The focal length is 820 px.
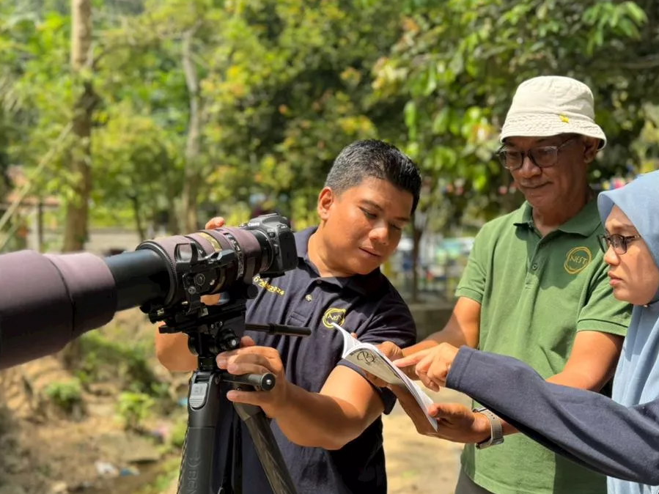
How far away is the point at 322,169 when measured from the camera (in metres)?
10.4

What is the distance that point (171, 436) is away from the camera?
8.19m

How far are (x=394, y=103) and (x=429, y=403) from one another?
370 inches

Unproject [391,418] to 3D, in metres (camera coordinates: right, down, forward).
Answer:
(0.52, 1.43, 6.80)

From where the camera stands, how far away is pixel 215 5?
12.5 m

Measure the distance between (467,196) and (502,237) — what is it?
6.16 m

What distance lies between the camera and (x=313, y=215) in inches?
420

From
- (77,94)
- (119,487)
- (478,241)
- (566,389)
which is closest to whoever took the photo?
(566,389)

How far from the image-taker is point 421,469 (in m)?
5.21

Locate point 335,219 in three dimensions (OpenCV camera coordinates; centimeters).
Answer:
(1, -6, 184)

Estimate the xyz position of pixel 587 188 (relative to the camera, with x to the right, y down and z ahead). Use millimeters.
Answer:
(639, -144, 2008)

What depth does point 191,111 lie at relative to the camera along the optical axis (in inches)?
556

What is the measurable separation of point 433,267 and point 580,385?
59.6ft

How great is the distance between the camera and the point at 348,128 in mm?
9988

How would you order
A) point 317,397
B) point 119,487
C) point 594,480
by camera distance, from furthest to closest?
point 119,487 → point 594,480 → point 317,397

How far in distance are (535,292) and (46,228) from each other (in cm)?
1621

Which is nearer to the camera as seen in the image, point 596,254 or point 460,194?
point 596,254

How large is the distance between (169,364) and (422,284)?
14615mm

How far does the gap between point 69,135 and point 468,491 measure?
24.7ft

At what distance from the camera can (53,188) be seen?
8722 mm

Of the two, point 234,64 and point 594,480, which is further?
point 234,64

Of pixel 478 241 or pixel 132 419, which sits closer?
pixel 478 241

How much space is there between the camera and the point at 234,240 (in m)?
1.45
